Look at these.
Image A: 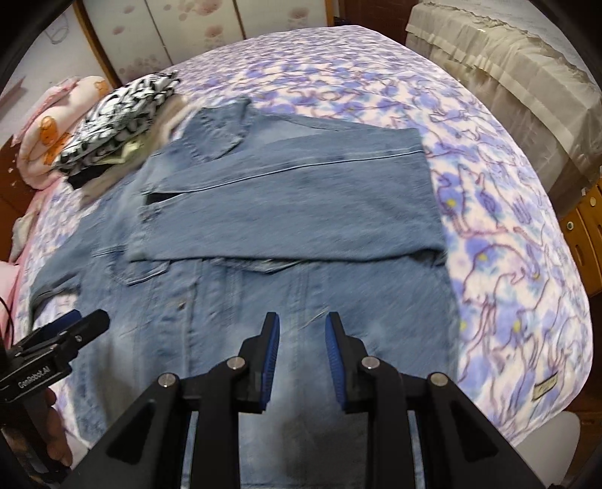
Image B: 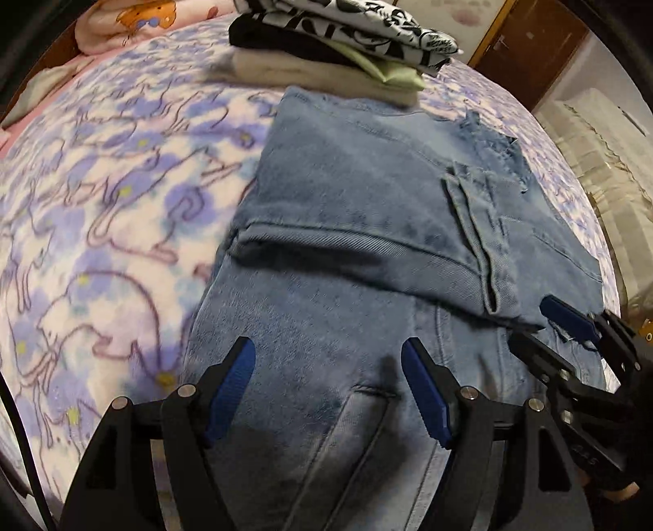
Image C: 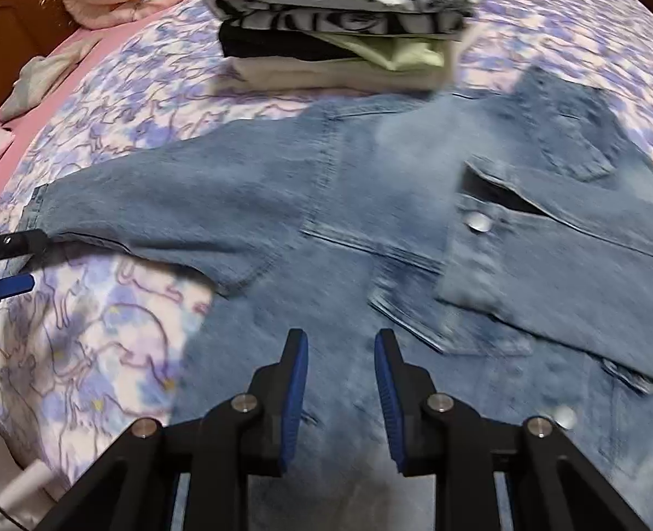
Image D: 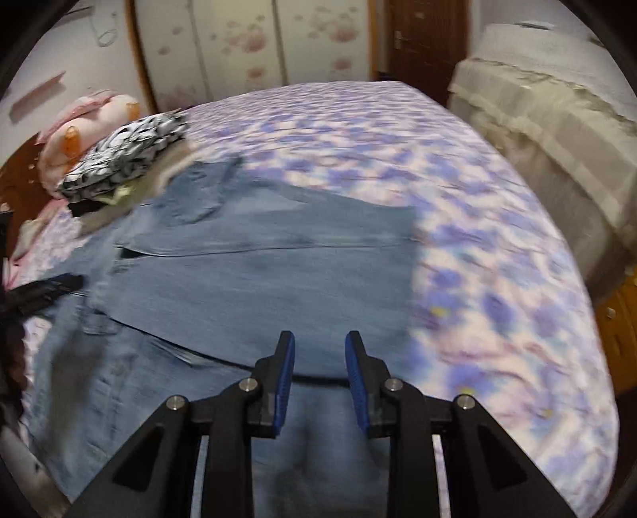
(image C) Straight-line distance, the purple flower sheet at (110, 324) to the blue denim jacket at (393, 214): 27 centimeters.
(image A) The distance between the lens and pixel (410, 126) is 30 centimeters.
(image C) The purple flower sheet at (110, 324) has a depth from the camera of 26 centimeters.
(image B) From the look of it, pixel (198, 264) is 14 centimeters from the camera.
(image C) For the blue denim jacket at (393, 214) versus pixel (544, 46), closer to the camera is the blue denim jacket at (393, 214).
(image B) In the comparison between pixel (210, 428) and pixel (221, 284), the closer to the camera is pixel (210, 428).
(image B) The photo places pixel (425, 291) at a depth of 16 centimeters.
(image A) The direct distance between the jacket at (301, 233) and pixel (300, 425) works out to 20 centimeters.
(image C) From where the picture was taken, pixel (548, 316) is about 22 centimeters away.
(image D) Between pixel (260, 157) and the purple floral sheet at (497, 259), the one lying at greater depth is pixel (260, 157).
